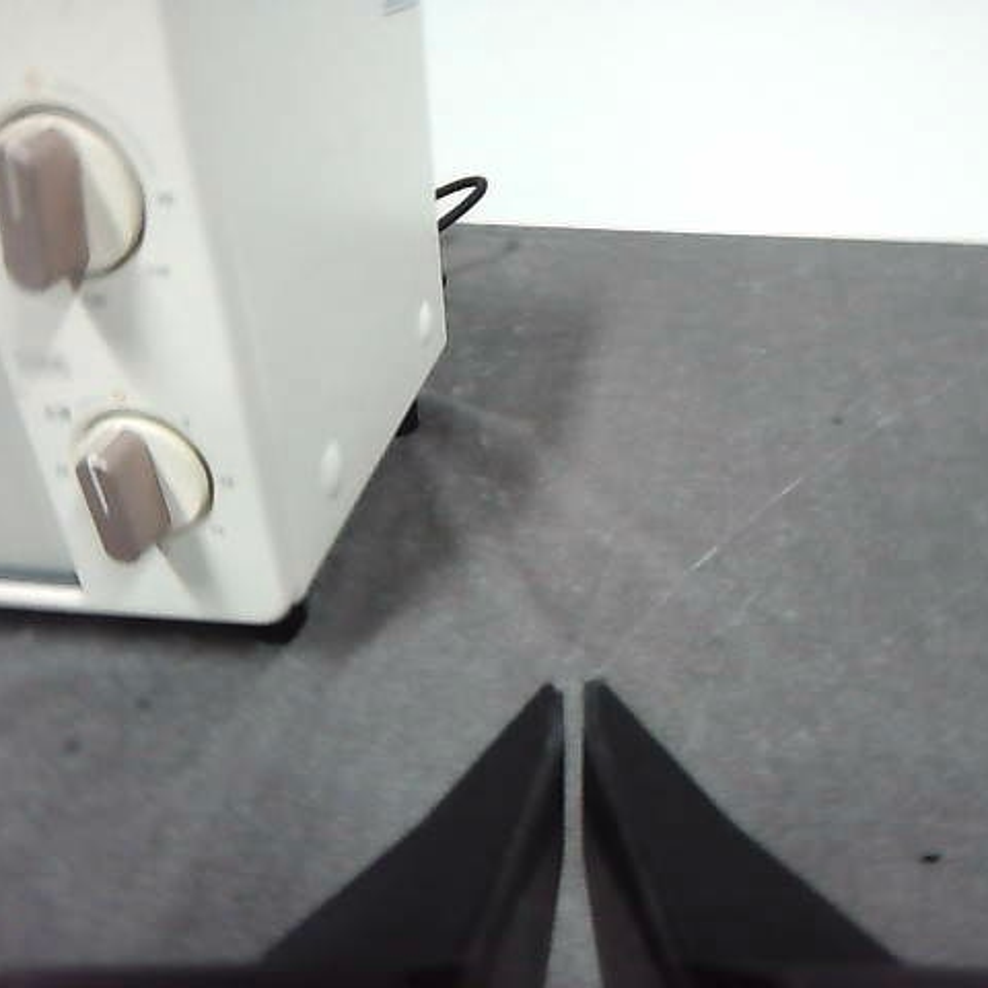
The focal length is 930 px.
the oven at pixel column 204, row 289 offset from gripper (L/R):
Left: 9 cm.
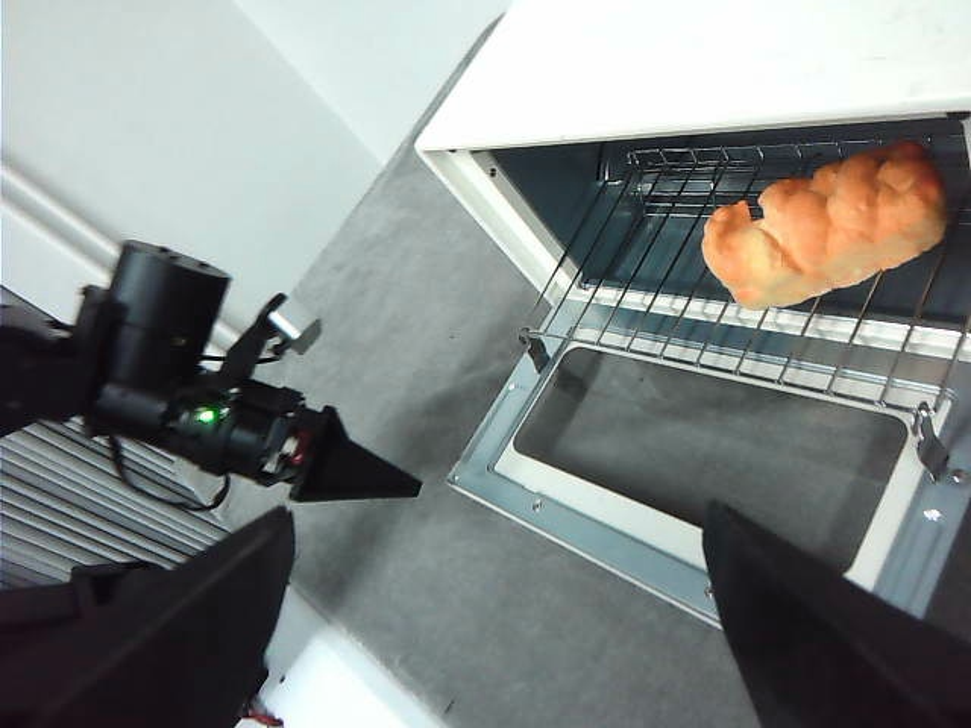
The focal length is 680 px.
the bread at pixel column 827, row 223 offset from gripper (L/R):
Right: 15 cm.
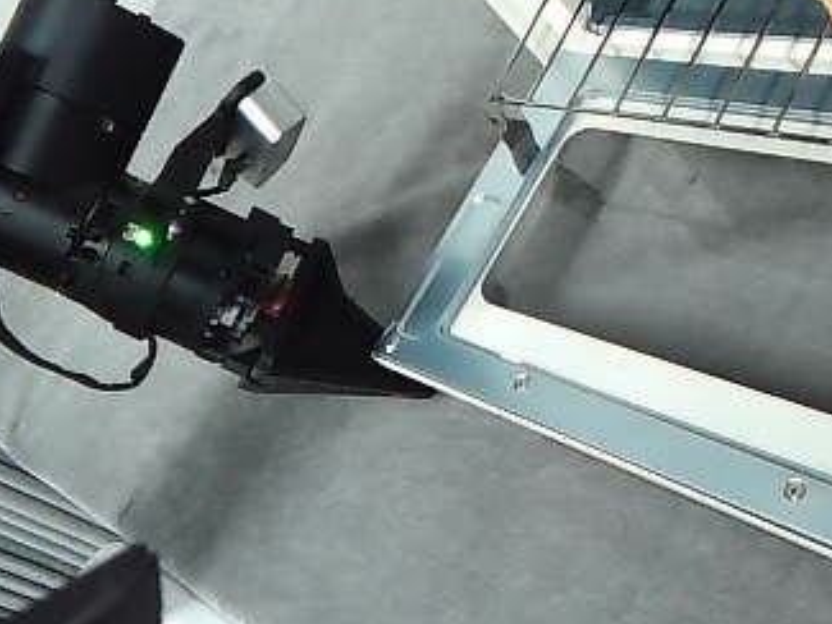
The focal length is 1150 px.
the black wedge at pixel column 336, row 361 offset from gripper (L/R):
Left: 7 cm.
